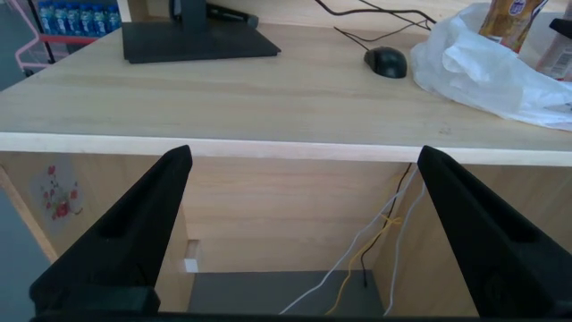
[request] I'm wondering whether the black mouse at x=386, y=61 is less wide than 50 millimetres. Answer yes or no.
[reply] No
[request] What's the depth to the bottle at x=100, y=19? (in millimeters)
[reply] 1476 millimetres
